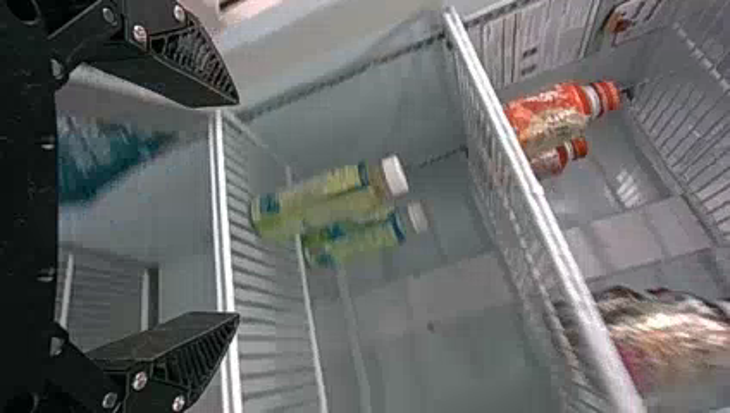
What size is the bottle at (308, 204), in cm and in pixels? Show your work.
Real size: about 17.8 cm
Edges: (251, 221), (405, 176)
Size in the image = sqrt((405 - 251)^2 + (221 - 176)^2) = 160 px
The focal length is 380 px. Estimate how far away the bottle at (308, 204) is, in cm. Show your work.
Depth = focal length * real size / size in the image = 380 * 17.8 / 160 = 42.3 cm
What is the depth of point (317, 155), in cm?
59.6
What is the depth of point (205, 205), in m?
0.66
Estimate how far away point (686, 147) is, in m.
0.55
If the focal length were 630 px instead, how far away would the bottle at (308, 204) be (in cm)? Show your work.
Depth = focal length * real size / size in the image = 630 * 17.8 / 160 = 70.1 cm
